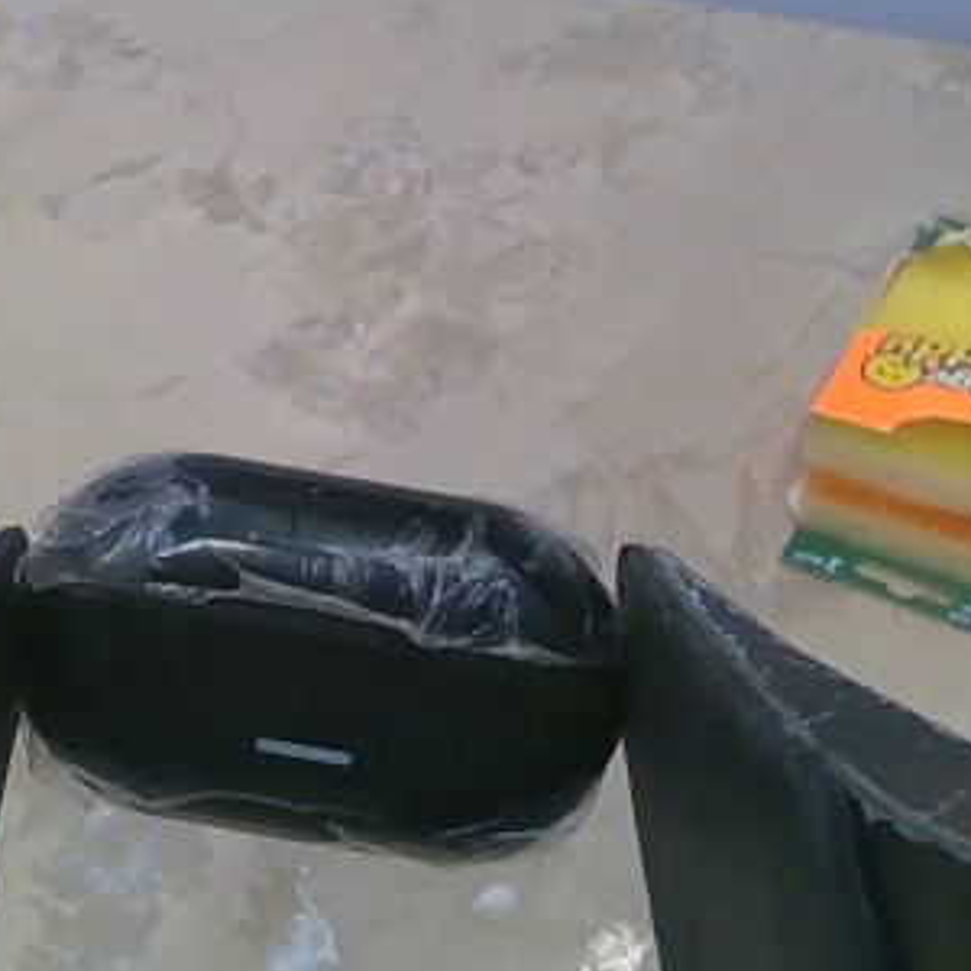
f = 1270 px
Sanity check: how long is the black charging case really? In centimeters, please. about 6.2 centimeters
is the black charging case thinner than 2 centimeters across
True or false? false
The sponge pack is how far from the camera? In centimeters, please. about 34.7 centimeters
